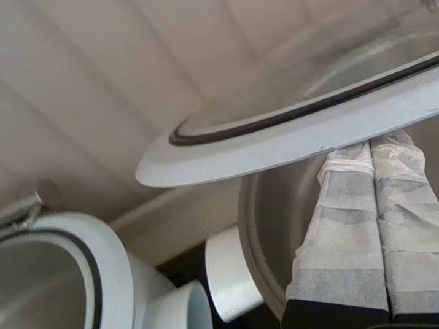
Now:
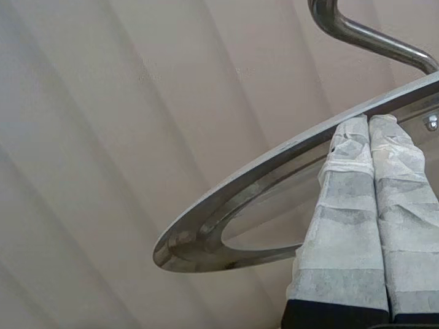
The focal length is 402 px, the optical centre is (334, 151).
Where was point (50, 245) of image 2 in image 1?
out of view
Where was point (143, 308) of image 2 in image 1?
[101, 148]
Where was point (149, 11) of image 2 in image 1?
out of view
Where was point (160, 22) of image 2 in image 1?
out of view
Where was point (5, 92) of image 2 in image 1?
out of view
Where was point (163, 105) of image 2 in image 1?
out of view
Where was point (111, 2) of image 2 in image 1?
out of view
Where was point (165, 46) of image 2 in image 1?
out of view
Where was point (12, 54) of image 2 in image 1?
out of view
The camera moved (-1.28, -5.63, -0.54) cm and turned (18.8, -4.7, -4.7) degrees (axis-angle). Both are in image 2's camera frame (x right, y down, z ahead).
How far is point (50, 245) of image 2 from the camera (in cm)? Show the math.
Same point in image 1: out of view, so can't triangulate
Estimated depth ≈ 41.9 cm
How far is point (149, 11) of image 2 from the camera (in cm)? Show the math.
Same point in image 1: out of view, so can't triangulate
Estimated depth ≈ 35.9 cm
